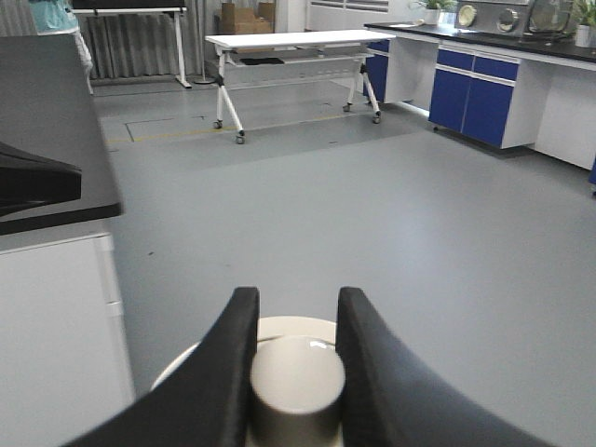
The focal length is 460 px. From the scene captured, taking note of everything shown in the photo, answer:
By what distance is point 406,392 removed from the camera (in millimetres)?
74

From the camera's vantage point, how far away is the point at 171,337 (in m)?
1.631

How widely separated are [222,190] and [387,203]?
3.244 feet

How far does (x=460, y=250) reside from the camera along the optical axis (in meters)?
2.160

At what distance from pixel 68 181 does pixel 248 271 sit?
1697 mm

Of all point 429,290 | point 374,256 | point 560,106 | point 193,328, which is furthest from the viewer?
point 560,106

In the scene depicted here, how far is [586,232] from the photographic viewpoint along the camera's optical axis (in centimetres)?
233.7

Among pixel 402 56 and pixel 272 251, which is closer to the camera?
pixel 272 251

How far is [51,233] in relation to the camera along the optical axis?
81.9cm

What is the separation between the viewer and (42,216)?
0.790 metres

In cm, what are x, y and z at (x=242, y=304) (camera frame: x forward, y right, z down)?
(10.7, -1.2, 2.2)

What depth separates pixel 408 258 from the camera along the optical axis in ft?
6.887

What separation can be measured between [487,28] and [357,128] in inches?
48.29

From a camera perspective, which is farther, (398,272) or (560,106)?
(560,106)

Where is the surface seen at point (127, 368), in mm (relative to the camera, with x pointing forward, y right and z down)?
(1020, -362, 350)

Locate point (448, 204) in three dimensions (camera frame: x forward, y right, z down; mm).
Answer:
(2622, 878, -23)

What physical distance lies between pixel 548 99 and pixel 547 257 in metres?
1.562

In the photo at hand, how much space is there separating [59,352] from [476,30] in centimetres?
352.4

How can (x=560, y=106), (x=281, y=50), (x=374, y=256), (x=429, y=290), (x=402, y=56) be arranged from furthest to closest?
(x=402, y=56), (x=281, y=50), (x=560, y=106), (x=374, y=256), (x=429, y=290)

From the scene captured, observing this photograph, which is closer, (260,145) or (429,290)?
(429,290)

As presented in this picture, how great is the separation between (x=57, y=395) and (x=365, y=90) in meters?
3.916

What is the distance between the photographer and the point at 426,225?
238.9cm

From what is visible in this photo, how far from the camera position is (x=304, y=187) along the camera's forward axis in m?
2.833
